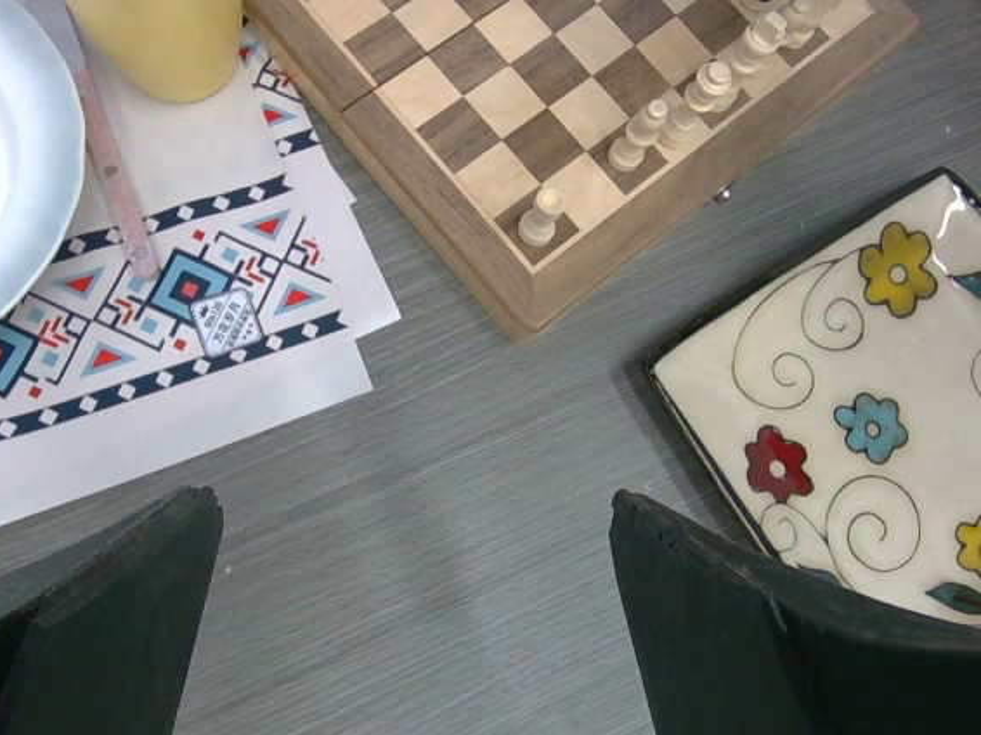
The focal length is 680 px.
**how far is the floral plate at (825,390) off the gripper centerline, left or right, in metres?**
Right: 0.204 m.

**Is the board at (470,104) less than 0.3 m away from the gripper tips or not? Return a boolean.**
True

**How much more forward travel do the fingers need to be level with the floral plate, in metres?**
About 0.145 m.

